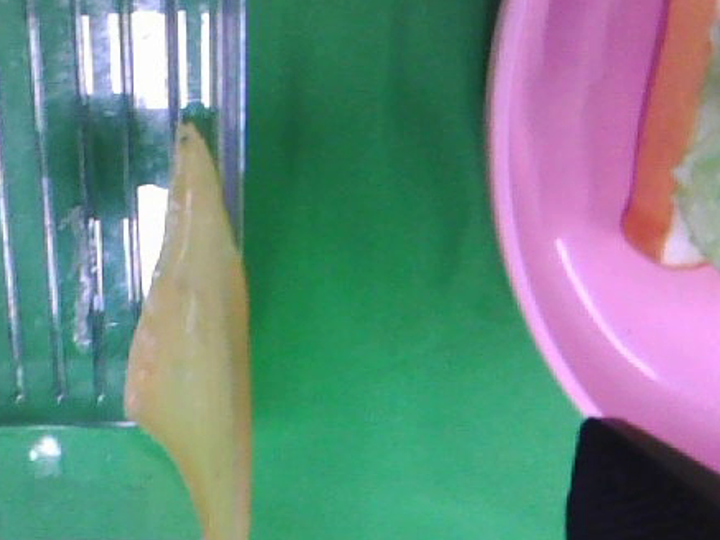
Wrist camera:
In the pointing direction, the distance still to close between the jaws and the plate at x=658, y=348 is 0.08 meters.
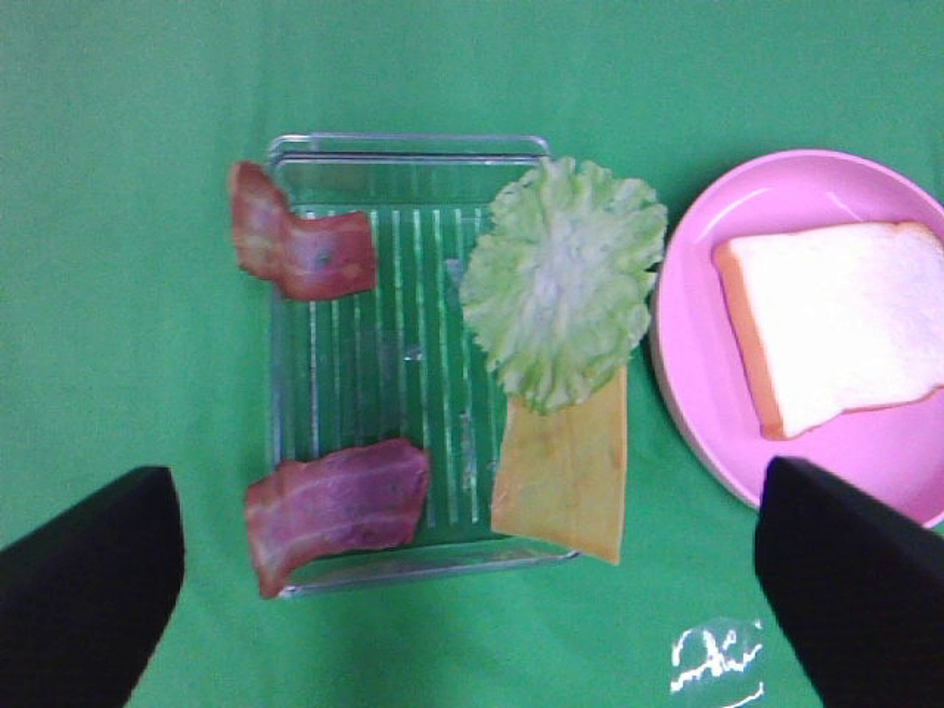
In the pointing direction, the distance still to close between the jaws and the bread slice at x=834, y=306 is 0.26 meters.
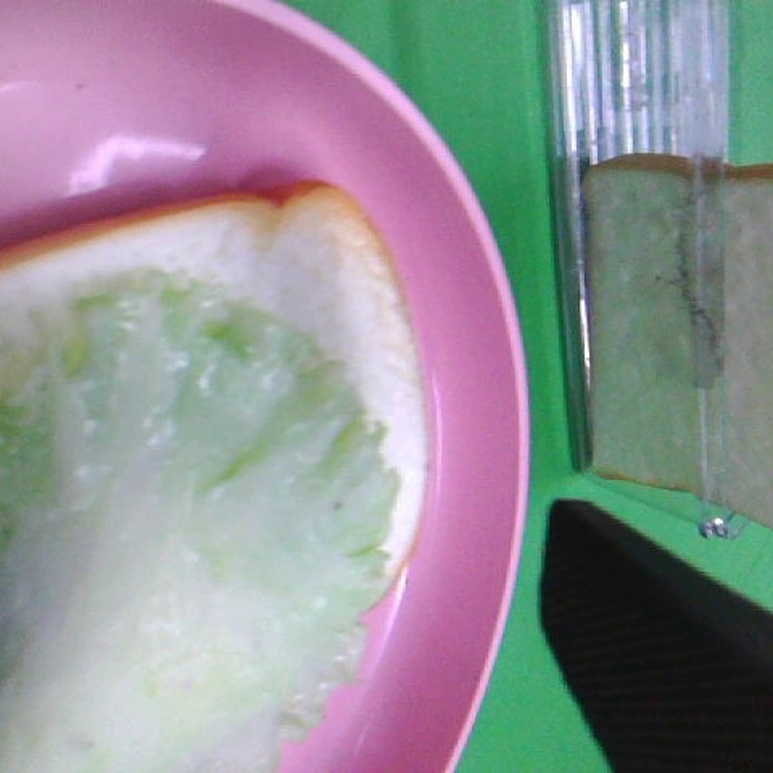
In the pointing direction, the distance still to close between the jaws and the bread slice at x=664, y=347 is 0.12 meters.
